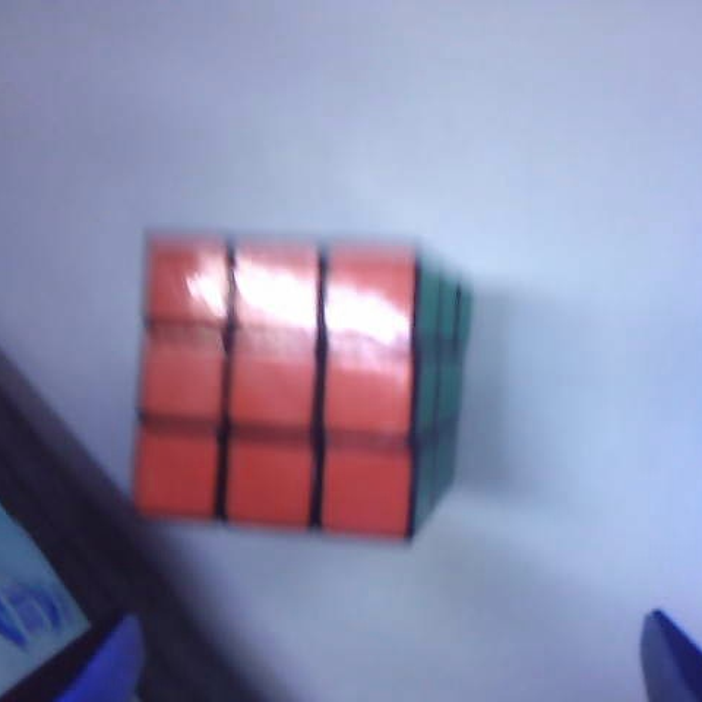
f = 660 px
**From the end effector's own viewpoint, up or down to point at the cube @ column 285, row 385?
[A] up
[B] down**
A

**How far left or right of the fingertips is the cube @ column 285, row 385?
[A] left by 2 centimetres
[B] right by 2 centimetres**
A

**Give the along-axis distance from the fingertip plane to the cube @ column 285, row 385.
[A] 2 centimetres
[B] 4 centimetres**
B

